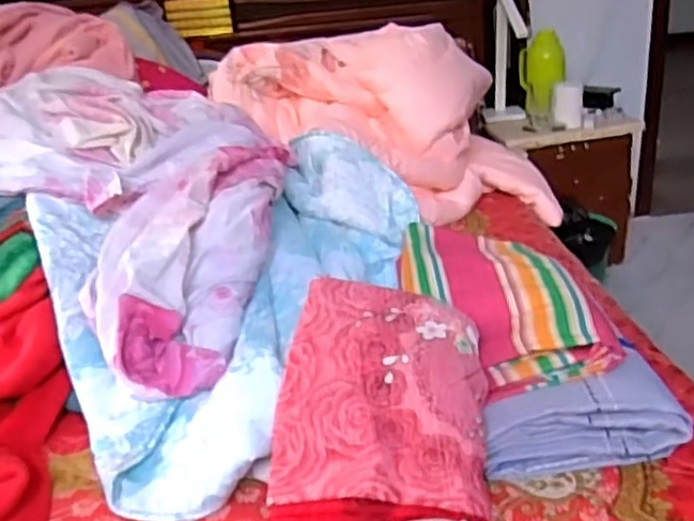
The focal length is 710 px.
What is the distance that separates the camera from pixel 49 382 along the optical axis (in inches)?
42.16

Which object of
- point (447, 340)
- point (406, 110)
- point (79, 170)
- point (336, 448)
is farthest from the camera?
point (406, 110)

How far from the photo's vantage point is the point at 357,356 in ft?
2.955

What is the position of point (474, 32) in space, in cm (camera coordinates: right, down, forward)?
(50.2, -89.8, 279.0)

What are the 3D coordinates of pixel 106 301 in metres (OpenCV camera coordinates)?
(-0.342, 0.058, 1.021)

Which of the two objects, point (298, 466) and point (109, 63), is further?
point (109, 63)

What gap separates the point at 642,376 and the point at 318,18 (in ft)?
6.914

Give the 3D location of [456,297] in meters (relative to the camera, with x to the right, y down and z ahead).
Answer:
(0.168, 0.058, 1.087)

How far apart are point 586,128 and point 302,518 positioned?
80.47 inches

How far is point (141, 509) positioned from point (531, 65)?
2.214m

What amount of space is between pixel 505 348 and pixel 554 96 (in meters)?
1.774

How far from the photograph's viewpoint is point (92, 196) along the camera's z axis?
113.9 centimetres

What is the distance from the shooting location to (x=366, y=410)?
2.810 ft

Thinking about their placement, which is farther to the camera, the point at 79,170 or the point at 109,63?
the point at 109,63

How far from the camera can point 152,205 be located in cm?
114.4

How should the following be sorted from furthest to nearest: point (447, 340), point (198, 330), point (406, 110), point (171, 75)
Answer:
point (171, 75) → point (406, 110) → point (198, 330) → point (447, 340)

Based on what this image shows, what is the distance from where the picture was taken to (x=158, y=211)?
112.7cm

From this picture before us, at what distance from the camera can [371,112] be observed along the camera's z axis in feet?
5.996

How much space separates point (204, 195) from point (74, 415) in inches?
15.29

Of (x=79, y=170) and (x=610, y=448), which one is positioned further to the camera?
(x=79, y=170)

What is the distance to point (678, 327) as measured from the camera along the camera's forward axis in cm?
225.5

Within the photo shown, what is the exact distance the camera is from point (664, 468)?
2.844ft

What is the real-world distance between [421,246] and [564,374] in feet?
1.237
